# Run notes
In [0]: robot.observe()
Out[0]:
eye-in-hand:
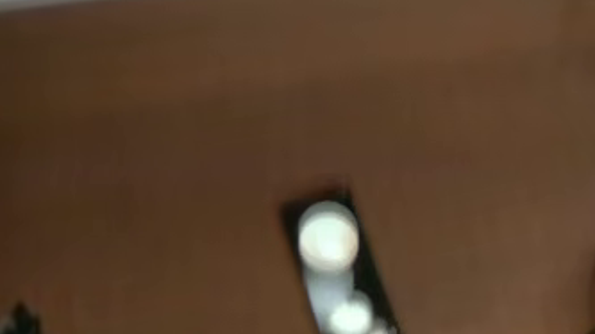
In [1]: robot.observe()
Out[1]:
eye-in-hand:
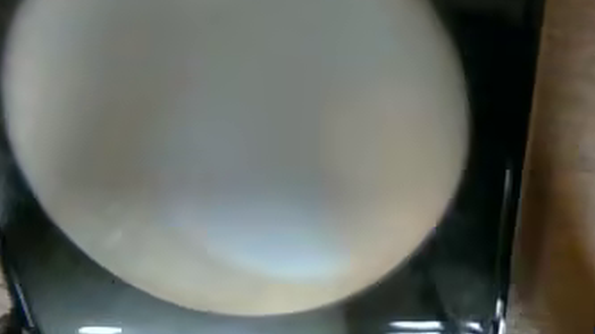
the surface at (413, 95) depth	7.3 cm
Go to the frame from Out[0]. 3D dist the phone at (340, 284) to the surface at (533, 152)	23.8 cm
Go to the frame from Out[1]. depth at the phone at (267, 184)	7.9 cm
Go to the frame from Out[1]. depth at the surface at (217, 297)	8.9 cm
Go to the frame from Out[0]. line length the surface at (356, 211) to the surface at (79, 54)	34.1 cm
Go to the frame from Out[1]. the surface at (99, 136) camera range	7.7 cm
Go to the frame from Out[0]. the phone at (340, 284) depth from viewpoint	53.5 cm
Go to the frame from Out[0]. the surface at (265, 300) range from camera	53.5 cm
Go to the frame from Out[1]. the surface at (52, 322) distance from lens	9.4 cm
